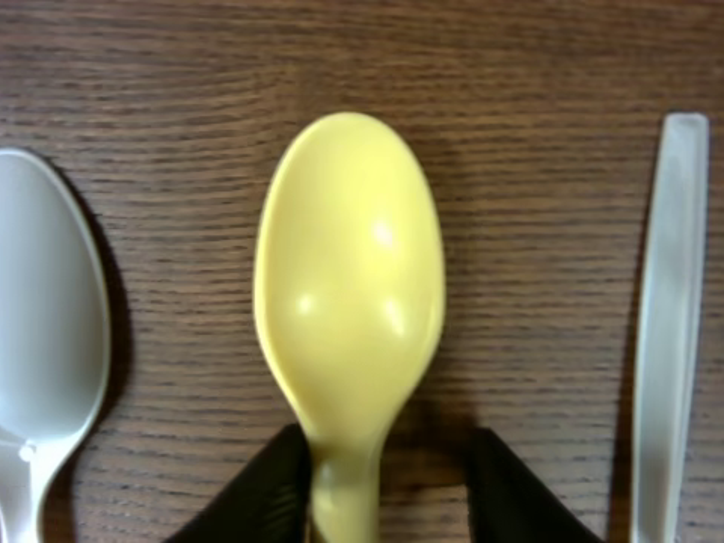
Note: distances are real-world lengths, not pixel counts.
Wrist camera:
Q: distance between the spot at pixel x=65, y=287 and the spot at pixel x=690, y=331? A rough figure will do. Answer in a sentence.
The spot at pixel x=65, y=287 and the spot at pixel x=690, y=331 are 12 cm apart.
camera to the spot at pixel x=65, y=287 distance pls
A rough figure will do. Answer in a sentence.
The range from the camera to the spot at pixel x=65, y=287 is 9 cm.
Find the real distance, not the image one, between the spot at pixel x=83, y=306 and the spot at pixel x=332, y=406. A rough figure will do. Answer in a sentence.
The spot at pixel x=332, y=406 lies at a distance from the spot at pixel x=83, y=306 of about 5 cm.
